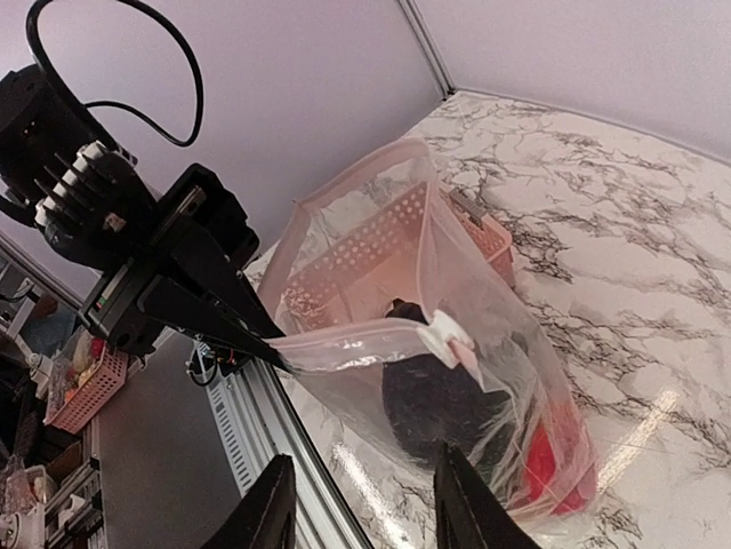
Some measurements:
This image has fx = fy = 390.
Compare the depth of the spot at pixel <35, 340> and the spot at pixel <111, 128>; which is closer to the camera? the spot at pixel <111, 128>
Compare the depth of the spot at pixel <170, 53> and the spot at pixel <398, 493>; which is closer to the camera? the spot at pixel <398, 493>
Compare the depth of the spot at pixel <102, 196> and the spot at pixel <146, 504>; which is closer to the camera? the spot at pixel <102, 196>
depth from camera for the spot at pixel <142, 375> 81.0 centimeters
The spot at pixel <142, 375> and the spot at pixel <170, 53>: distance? 70.5 centimeters
